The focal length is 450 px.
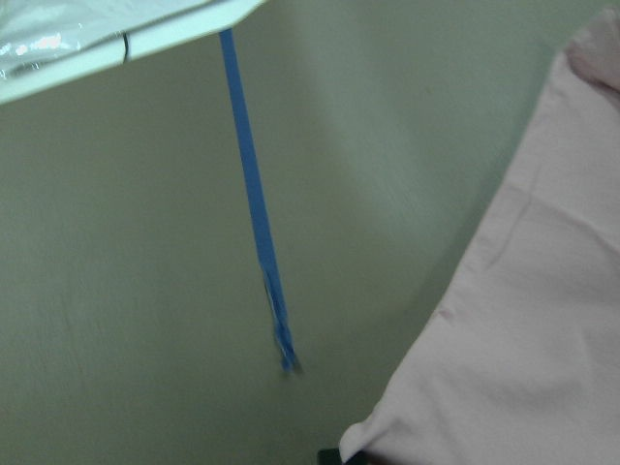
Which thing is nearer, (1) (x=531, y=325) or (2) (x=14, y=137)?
(1) (x=531, y=325)

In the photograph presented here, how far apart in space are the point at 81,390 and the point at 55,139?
0.17 meters

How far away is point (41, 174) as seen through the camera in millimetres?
296

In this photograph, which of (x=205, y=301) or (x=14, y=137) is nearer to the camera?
(x=205, y=301)

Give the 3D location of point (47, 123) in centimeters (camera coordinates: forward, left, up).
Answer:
(31.5, 18.4, 7.8)

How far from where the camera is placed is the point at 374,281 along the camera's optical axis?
234mm

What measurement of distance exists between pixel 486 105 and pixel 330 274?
5.60 inches

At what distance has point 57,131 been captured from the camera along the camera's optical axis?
31.1 cm

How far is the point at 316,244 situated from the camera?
0.810 feet

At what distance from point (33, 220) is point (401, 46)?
0.863 ft

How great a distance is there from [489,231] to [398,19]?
0.17 metres

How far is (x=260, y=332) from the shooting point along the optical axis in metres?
0.23

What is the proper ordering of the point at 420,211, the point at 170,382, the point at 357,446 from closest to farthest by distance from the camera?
1. the point at 357,446
2. the point at 170,382
3. the point at 420,211

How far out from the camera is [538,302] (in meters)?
0.22

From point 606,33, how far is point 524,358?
0.22 metres

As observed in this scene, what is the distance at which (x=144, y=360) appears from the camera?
0.762 ft

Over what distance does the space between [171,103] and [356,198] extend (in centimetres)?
14.8

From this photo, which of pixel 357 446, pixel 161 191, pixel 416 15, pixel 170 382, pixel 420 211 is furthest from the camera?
pixel 416 15

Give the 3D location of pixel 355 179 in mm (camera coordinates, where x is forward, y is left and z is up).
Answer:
(261, -26, 32)

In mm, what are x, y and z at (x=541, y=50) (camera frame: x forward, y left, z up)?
(284, -146, 117)

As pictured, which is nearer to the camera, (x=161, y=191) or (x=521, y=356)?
(x=521, y=356)

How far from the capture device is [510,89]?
0.28 metres

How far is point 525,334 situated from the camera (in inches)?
8.28
